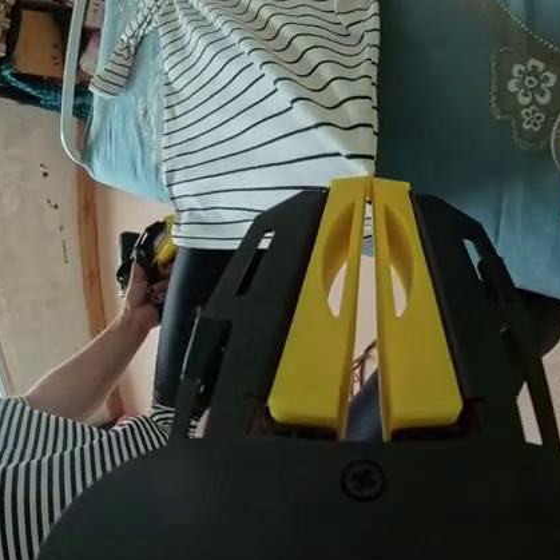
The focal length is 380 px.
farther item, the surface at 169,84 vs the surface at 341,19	the surface at 169,84
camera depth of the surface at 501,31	9.3 inches
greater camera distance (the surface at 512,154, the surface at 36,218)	the surface at 36,218
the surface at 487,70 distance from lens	10.1 inches
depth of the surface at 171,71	24.9 inches
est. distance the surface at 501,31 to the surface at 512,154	4.5 inches
